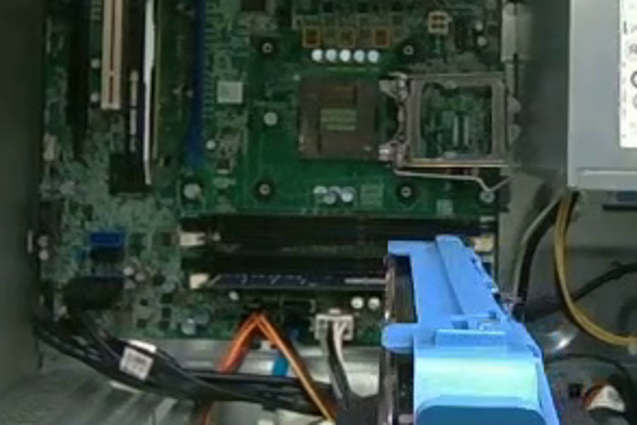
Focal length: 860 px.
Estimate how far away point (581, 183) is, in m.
0.316
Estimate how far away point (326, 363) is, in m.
0.418
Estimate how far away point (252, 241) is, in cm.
44.8
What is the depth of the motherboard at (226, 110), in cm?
45.3
